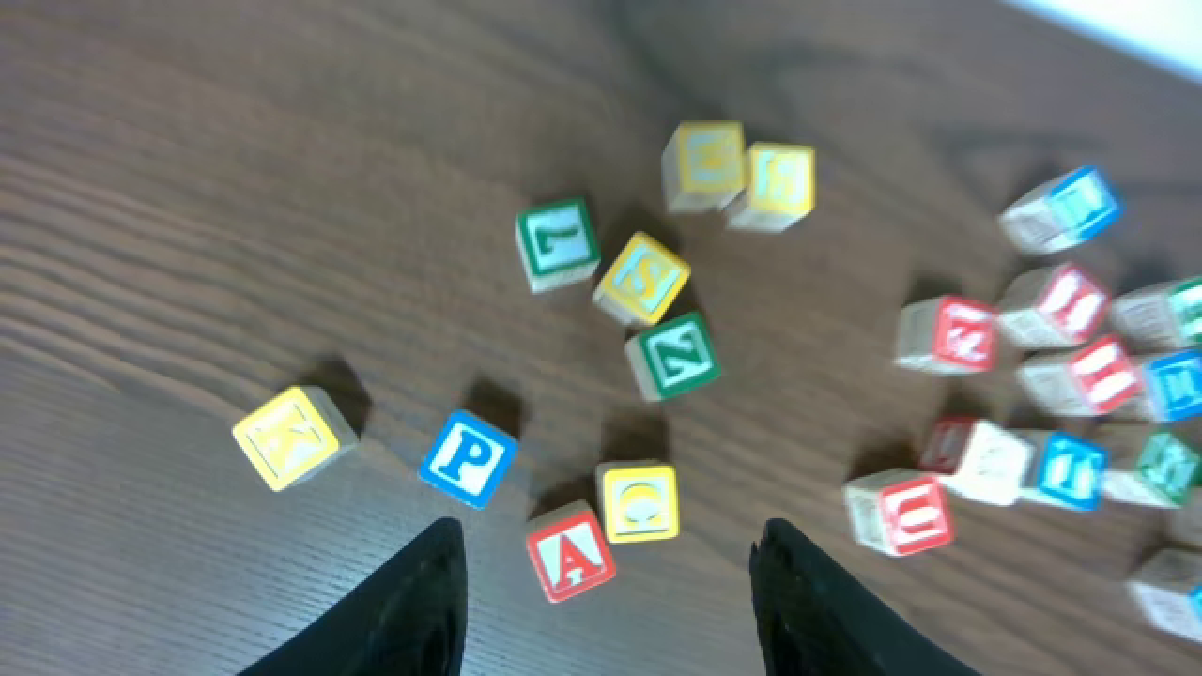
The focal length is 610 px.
Query: If the aim is to nudge the block at (293, 434) so it ends up further from the yellow cube at (645, 278), should the gripper contact the block at (293, 434) on its left or right side from the camera's perspective?
Result: right
Query: If the yellow cube at (645, 278) and the block at (293, 434) were packed in a box in reverse order from how the photo shows them, which side would the yellow cube at (645, 278) be on, left or right?
Result: left
